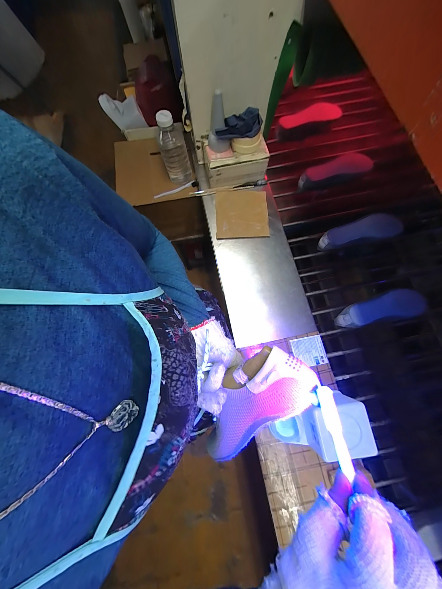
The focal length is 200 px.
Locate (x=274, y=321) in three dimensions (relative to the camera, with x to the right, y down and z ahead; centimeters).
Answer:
(15.6, 7.9, 57.4)

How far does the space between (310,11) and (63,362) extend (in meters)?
0.795

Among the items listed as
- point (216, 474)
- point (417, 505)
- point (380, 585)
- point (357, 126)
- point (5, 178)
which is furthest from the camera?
point (216, 474)

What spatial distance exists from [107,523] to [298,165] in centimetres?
100.2

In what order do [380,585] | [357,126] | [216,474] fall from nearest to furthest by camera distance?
[380,585] → [357,126] → [216,474]

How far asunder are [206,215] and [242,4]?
1.408 ft

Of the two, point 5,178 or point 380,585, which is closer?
point 5,178

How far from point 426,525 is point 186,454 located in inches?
42.72

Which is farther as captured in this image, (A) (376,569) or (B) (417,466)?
(B) (417,466)

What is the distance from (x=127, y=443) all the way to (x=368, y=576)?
0.604 feet

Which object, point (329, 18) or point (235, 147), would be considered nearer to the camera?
point (329, 18)

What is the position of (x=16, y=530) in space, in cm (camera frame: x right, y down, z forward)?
(-10.2, 11.8, 9.8)

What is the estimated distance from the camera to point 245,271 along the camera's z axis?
1.998 feet

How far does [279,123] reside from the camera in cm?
80.9

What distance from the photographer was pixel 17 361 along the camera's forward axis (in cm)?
10.1

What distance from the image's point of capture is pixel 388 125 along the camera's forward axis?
0.836 metres

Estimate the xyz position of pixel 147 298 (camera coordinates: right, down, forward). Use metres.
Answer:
(-0.071, 0.004, 0.190)

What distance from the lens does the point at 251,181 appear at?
688 millimetres

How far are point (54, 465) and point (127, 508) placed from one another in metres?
0.079

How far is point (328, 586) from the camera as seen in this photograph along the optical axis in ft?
0.447

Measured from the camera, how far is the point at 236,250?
2.049ft

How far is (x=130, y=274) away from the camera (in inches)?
6.98

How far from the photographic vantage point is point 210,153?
634 millimetres
